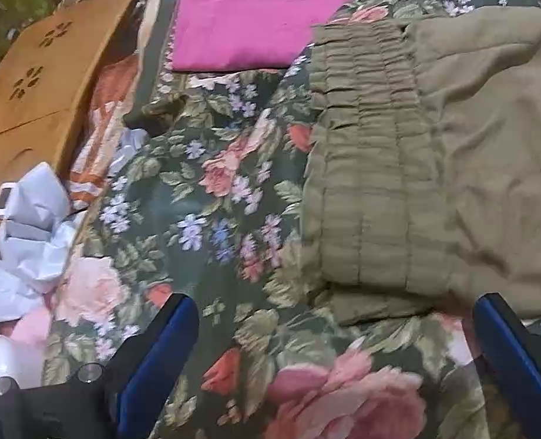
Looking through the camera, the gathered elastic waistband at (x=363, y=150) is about five inches away.
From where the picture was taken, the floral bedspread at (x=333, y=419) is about four inches away.
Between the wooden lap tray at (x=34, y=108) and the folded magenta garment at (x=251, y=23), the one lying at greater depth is the wooden lap tray.
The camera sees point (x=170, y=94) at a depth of thirteen inches.
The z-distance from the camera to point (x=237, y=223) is eight inches.
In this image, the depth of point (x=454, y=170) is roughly five inches.
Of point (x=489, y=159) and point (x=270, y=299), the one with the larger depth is point (x=270, y=299).
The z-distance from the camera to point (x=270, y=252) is seven inches.
